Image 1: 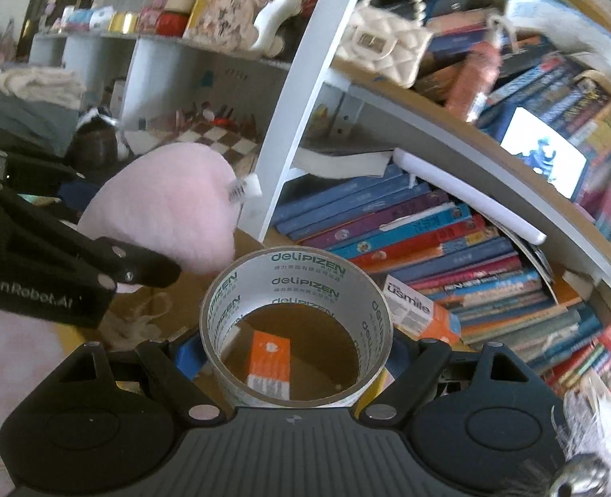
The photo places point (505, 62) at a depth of 11 in.
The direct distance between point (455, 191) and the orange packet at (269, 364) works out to 10 in.
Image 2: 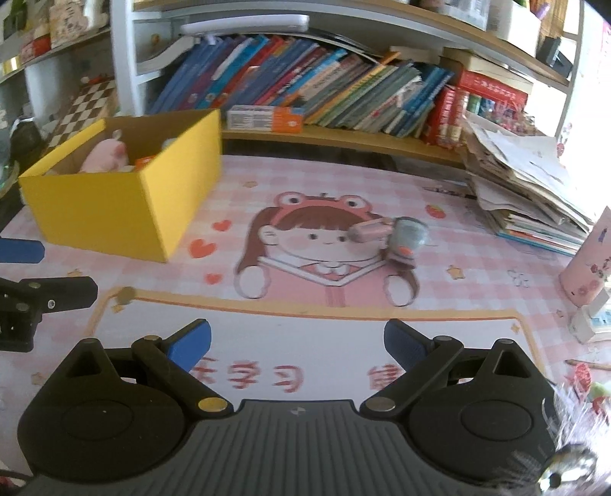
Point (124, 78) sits 16 in from the camera.
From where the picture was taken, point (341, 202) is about 17 in away.
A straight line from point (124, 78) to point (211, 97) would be 8 in long.
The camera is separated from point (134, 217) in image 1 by 5 in.
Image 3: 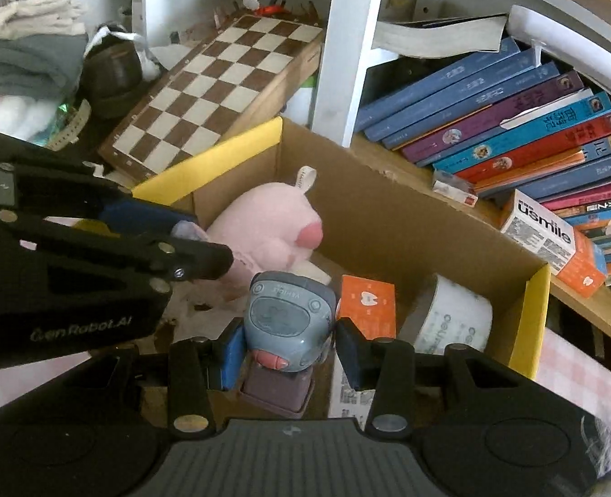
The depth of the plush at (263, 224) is 9 in.
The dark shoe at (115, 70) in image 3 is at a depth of 12 in.
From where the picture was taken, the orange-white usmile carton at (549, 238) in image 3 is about 11 in away.
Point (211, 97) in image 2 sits 20 in from the camera.
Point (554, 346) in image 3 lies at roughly 11 in from the camera.
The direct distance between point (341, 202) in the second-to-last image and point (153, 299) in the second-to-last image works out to 12 in.
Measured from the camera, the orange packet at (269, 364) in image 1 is 11 in away.
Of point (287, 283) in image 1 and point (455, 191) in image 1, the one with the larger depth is point (455, 191) in image 1.
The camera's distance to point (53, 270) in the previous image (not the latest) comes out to 11 in.
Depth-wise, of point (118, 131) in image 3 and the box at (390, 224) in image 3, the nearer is the box at (390, 224) in image 3.
